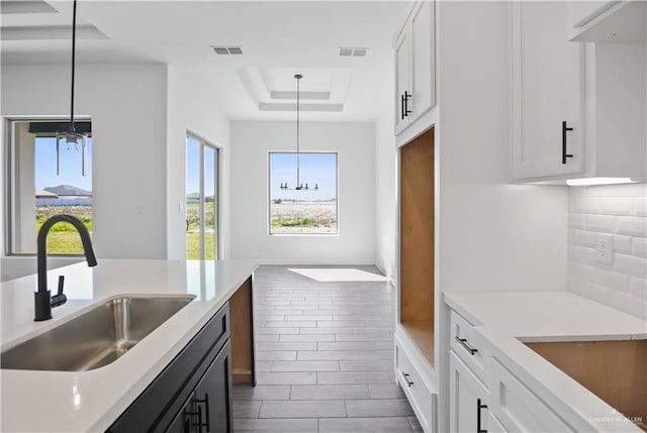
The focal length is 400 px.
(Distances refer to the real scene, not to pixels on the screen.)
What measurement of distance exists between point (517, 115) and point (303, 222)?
6504mm

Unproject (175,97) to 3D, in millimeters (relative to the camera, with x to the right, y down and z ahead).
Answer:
(-1678, -1351, 4535)

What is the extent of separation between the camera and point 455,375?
1.72m

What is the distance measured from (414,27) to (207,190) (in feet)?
16.3

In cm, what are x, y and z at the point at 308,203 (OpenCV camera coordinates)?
(-29, -26, 805)

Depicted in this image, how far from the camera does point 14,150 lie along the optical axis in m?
4.55

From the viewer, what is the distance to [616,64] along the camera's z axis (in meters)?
1.25

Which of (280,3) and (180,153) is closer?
(280,3)

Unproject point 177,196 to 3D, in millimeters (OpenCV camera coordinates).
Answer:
(-1682, -233, 4609)

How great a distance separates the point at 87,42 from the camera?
379cm

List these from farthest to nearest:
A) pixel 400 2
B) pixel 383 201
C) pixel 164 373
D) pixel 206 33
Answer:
pixel 383 201 > pixel 206 33 > pixel 400 2 > pixel 164 373

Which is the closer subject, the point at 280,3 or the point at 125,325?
the point at 125,325

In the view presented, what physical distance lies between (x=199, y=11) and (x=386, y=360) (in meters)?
3.09

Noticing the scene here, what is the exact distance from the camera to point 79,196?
4531mm

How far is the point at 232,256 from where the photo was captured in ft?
25.7

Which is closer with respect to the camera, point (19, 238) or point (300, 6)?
point (300, 6)

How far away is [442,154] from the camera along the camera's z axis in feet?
5.93

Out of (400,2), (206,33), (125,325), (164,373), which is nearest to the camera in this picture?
(164,373)

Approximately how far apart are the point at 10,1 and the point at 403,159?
353cm

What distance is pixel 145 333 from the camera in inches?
66.0

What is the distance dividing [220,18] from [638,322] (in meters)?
3.29

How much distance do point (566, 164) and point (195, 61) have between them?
3.84 m

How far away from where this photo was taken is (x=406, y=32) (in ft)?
7.59
